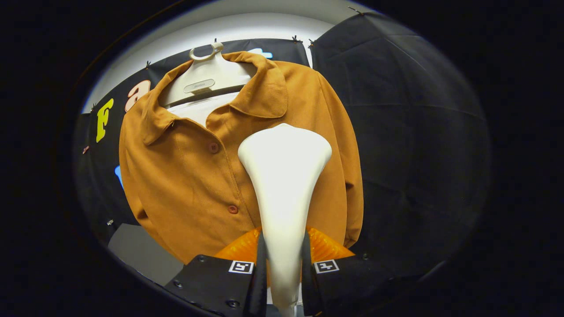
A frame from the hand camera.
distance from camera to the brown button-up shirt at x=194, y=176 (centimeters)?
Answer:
The camera is 16.8 cm from the brown button-up shirt at x=194, y=176.
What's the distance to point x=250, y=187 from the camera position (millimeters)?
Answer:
Its depth is about 187 mm.
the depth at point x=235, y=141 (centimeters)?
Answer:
It's roughly 17.4 cm from the lens.
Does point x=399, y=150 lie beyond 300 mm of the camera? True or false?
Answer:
true
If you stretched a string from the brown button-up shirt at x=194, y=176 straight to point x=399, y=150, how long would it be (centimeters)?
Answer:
~63.8 cm
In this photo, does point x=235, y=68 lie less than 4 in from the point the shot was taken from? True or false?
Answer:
false
